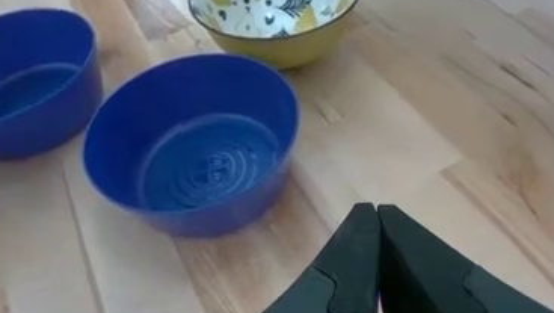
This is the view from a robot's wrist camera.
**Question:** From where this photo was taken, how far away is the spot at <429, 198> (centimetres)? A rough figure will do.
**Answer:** Looks like 28 cm.

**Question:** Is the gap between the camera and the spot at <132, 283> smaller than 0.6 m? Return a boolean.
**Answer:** True

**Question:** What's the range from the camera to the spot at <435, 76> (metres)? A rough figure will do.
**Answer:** 0.34 m from the camera.

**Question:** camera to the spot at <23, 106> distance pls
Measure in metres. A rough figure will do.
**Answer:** Depth: 0.38 m.

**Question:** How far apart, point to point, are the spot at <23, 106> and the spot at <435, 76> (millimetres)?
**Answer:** 302 mm or so.

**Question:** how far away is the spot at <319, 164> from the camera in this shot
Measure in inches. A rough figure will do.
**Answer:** About 12 in from the camera.

